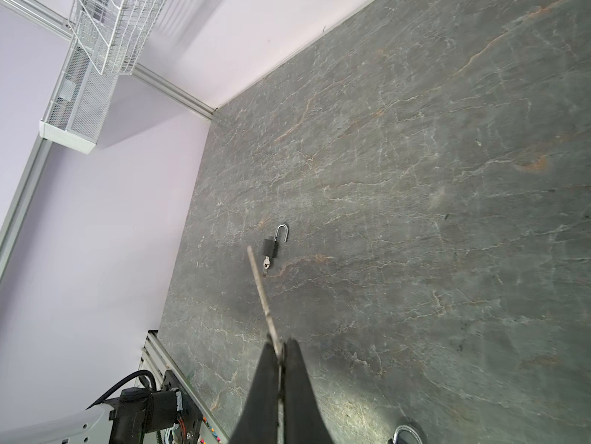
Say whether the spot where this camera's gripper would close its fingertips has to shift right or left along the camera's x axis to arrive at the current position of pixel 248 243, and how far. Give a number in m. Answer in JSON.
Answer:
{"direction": "left", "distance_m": 0.089}

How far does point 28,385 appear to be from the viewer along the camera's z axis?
586 mm

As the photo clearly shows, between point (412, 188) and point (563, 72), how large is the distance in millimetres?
148

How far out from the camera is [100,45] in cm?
52.4

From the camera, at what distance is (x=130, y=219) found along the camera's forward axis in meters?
0.728

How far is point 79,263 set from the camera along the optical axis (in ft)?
2.121

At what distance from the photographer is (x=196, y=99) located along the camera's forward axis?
839 millimetres

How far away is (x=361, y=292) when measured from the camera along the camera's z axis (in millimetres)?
313

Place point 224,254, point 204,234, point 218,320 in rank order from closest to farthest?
point 218,320 < point 224,254 < point 204,234

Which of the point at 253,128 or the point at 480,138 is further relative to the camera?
the point at 253,128

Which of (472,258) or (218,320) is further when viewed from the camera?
(218,320)

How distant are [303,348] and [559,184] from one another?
0.311 metres

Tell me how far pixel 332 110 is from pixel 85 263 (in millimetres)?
744

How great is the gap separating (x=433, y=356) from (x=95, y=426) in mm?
511

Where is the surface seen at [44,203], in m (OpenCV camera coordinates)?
(-0.647, -0.044, 0.595)

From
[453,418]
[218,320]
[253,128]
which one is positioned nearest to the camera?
[453,418]

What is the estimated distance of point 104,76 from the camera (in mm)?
551

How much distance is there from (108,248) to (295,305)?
0.630 meters

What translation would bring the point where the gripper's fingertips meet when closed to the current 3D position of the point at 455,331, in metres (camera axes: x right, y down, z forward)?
(0.153, 0.046, 0.147)

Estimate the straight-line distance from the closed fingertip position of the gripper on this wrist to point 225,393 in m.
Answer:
0.443

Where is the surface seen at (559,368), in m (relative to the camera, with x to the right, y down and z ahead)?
(0.189, 0.099, 0.196)

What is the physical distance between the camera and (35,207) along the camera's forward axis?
0.584 metres

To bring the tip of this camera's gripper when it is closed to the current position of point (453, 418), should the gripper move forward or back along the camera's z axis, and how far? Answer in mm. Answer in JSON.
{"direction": "forward", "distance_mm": 134}

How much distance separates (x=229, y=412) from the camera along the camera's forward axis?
1.407ft

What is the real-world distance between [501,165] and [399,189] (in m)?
0.094

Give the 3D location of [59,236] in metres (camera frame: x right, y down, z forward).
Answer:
(-0.626, 0.037, 0.617)

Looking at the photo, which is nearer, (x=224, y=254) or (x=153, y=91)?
(x=224, y=254)
